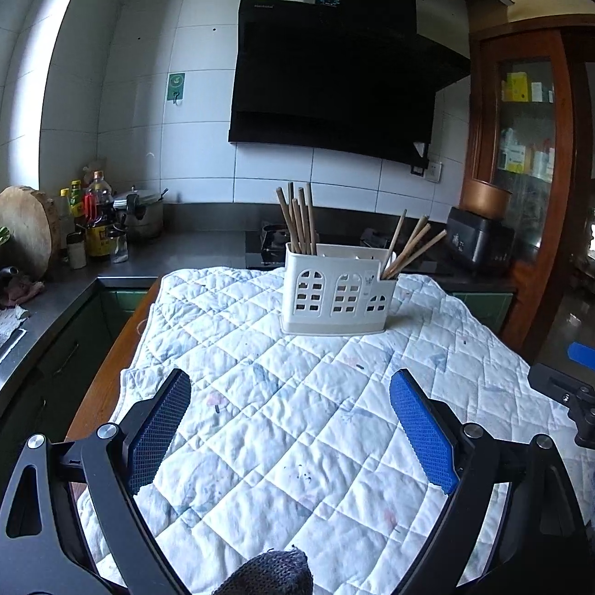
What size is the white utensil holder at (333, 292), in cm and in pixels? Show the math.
True size ~ 15.7 cm
Edge pixels: (336, 335), (342, 245)
Size in the image = sqrt((342 - 336)**2 + (335 - 245)**2) = 90 px
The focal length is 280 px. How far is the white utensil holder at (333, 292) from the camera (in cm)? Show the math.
Depth = focal length * true size / size in the image = 280 * 15.7 / 90 = 48.8 cm
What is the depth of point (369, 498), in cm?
22.0
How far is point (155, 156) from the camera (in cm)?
100.5
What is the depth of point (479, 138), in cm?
106.0
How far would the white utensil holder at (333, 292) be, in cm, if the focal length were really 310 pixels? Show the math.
Depth = focal length * true size / size in the image = 310 * 15.7 / 90 = 54.1 cm
